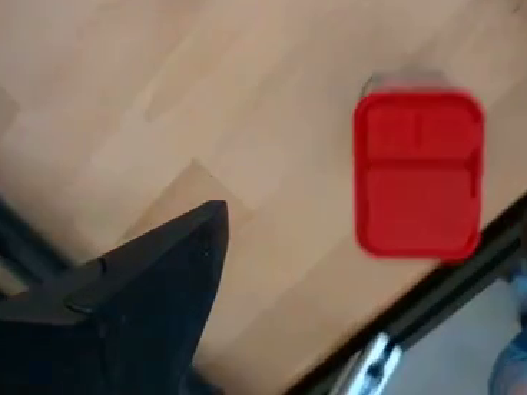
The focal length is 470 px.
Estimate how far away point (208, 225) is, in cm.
9.3
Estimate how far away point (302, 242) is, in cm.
27.0
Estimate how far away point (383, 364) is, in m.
0.27
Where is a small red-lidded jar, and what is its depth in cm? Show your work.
Position in the image: (420, 120)
Edge pixels: (355, 166), (481, 166)
Span in pixels = 481 − 355 = 126 px
Actual span ≈ 4.6 cm
Depth = focal length × actual span ÷ span in pixels = 470 × 4.6 ÷ 126 = 17.2 cm
